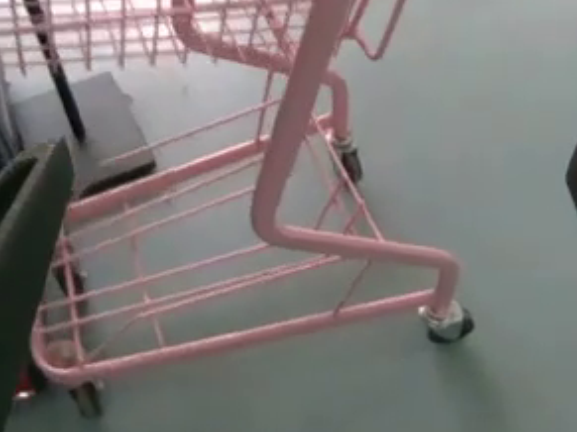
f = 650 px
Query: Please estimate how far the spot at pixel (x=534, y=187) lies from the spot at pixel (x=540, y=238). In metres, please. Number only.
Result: 0.12
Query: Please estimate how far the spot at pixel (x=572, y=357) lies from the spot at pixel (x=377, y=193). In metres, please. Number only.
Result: 0.43
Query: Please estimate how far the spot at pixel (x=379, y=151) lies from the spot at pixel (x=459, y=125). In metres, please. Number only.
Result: 0.19
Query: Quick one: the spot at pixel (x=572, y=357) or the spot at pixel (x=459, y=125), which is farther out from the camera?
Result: spot at pixel (x=459, y=125)
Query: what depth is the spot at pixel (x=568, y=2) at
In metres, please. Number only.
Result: 1.61
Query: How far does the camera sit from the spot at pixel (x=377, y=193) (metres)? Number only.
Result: 1.24
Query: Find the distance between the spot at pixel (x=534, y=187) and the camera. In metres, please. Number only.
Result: 1.26
